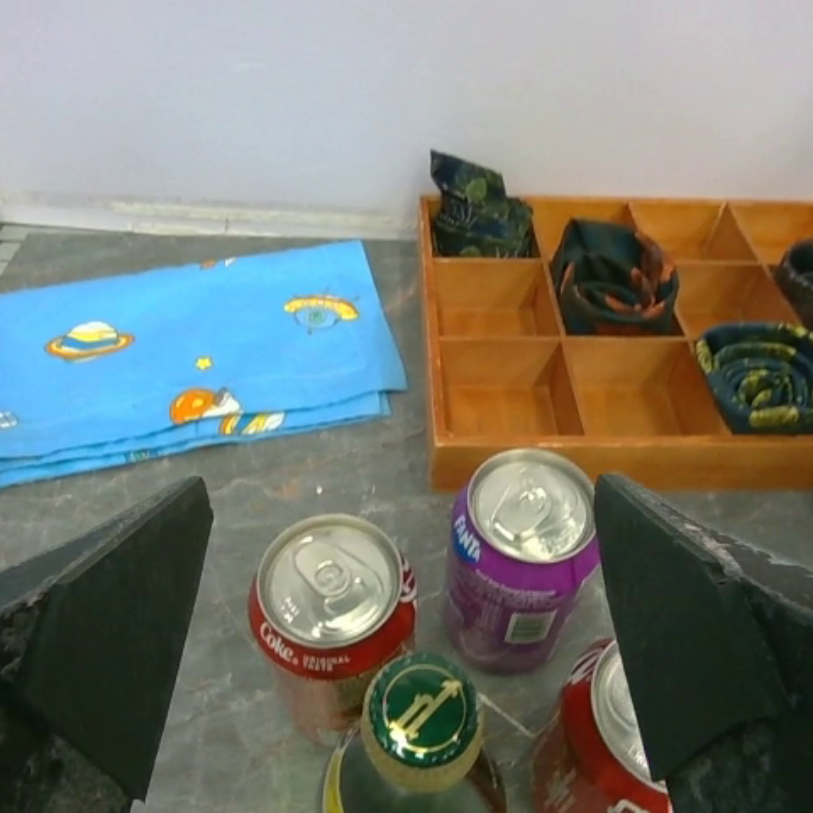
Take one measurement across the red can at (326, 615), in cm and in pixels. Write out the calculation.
Actual span ≈ 6.4 cm
Opposite edges: (278, 678), (387, 537)
Apparent span = √((387 − 278)² + (678 − 537)²) = 178 px
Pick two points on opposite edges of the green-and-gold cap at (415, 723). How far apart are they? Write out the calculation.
Actual span ≈ 2.6 cm
Opposite edges: (363, 723), (481, 723)
Apparent span = 481 − 363 = 118 px
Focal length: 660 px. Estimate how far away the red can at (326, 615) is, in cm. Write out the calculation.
Depth = focal length × actual span / apparent span = 660 × 6.4 / 178 = 23.7 cm
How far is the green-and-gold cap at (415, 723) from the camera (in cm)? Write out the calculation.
Depth = focal length × actual span / apparent span = 660 × 2.6 / 118 = 14.5 cm
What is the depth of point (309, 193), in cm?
56.8
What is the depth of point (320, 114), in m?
0.516
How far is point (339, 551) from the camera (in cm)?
25.3
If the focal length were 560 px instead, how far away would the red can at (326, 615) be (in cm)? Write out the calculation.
Depth = focal length × actual span / apparent span = 560 × 6.4 / 178 = 20.1 cm
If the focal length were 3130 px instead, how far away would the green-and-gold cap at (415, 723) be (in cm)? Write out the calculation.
Depth = focal length × actual span / apparent span = 3130 × 2.6 / 118 = 69.0 cm
